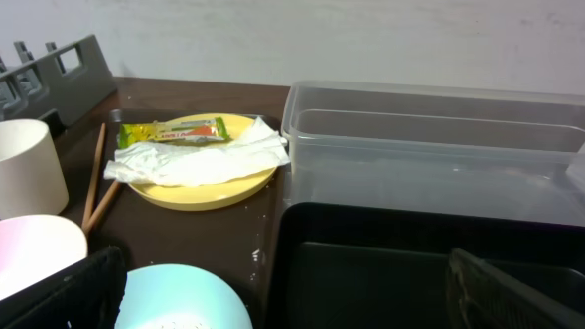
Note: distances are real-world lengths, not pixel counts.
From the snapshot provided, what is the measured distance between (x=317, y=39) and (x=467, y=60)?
256 millimetres

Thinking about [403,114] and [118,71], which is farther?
[118,71]

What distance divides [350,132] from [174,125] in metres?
0.228

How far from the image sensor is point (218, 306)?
22.2 cm

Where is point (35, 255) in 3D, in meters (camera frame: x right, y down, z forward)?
(-0.210, 0.075, 0.254)

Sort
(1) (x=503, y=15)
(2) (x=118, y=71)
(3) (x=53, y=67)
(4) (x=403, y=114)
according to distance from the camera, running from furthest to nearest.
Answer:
1. (2) (x=118, y=71)
2. (1) (x=503, y=15)
3. (3) (x=53, y=67)
4. (4) (x=403, y=114)

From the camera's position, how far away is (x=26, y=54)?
497 mm

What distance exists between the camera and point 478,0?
50.1 cm

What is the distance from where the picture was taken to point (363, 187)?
283 mm

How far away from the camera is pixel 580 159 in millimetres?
263

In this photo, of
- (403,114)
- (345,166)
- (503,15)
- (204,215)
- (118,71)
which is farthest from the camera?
(118,71)

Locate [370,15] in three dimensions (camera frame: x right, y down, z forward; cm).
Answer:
(12.8, -24.4, 52.5)

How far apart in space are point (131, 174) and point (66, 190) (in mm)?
70

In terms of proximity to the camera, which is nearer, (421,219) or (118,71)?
(421,219)

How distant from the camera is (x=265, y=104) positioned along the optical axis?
1.766ft

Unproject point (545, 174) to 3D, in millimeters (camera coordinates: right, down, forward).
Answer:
(214, 8, 278)

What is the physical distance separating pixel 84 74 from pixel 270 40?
30.8 centimetres

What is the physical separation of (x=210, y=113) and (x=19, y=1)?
45.6cm

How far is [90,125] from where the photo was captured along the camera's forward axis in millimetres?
458

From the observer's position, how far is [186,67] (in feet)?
1.975

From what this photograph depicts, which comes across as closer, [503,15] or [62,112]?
[62,112]

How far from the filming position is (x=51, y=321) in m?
0.066

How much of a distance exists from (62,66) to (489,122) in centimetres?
58.1
